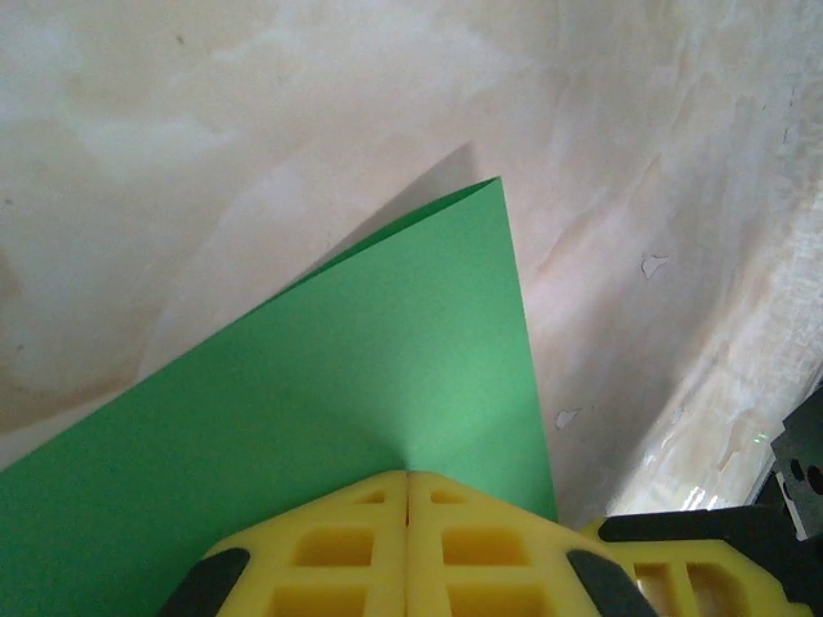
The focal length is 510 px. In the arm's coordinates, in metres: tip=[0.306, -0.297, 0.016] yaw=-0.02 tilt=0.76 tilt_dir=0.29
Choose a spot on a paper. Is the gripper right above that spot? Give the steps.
Paper: at (360, 373)
Spot straight below the gripper: (401, 493)
Gap right in the image ≈ -0.011 m
Gap up in the image ≈ 0.027 m
Image right, in the arm's axes = (cos(yaw), sin(yaw)) = (cos(-0.02), sin(-0.02)) = (1.000, -0.020)
Image up, in the arm's axes = (-sin(yaw), cos(yaw)) = (0.020, 1.000)
Move = gap right · image right + gap up · image up = -0.011 · (1.000, -0.020) + 0.027 · (0.020, 1.000) = (-0.010, 0.027) m
New position = tip + move = (0.306, -0.297) + (-0.010, 0.027) = (0.296, -0.270) m
Distance to move = √((-0.010)² + 0.027²) = 0.029 m
Lined up (within 0.02 m)? 0.029 ≥ 0.02, so no
